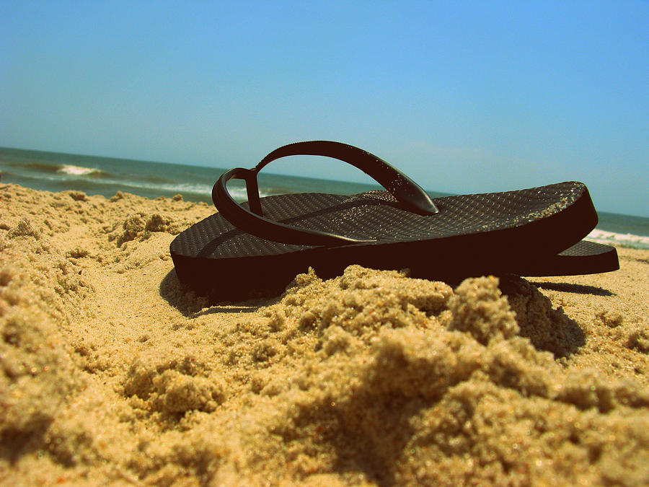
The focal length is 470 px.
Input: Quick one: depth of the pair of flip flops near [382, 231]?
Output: 27.5cm.
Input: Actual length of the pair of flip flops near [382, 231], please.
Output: 23.4cm.
